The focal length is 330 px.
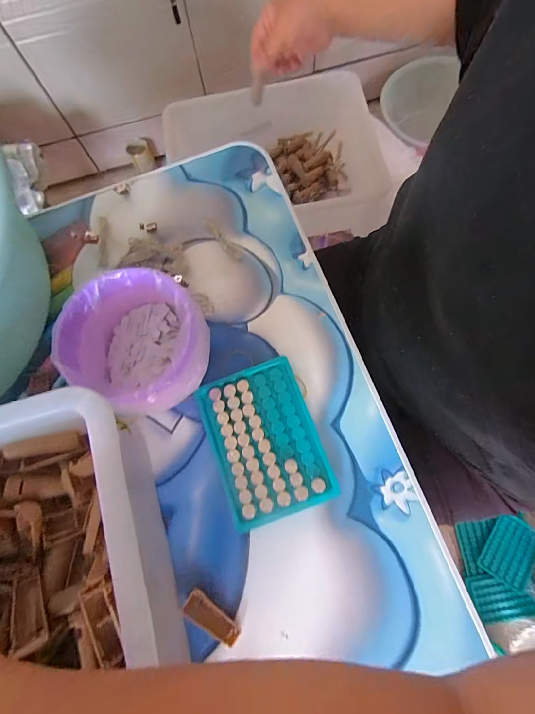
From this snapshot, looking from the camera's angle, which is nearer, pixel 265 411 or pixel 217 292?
pixel 265 411

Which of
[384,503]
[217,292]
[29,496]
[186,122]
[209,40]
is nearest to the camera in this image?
[29,496]

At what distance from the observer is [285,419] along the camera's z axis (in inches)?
11.91

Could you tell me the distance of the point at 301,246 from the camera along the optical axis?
0.36m

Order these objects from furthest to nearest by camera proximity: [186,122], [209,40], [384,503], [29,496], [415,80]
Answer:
[415,80], [209,40], [186,122], [384,503], [29,496]

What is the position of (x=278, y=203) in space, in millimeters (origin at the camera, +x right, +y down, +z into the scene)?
(13, -173, 375)

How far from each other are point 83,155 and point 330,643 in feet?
4.12

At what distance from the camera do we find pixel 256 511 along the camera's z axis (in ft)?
0.92

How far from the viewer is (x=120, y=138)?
984 mm

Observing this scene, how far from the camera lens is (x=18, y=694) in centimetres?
14.8

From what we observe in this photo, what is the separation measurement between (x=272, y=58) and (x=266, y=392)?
0.46 meters

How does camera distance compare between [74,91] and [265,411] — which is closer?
[265,411]

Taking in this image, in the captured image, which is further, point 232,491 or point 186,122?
point 186,122

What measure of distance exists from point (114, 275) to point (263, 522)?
0.785 feet

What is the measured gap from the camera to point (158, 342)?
305 millimetres

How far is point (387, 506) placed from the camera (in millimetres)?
287

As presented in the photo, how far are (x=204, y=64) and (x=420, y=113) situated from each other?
26.75 inches

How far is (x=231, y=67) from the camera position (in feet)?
2.94

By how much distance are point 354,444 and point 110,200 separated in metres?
0.39

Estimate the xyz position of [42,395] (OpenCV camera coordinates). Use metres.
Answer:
(-0.149, 0.026, 0.217)

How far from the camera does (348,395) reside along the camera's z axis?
0.32 metres

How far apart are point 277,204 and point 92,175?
0.96 meters

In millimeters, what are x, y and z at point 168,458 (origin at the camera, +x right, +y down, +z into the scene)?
(-94, 96, 310)
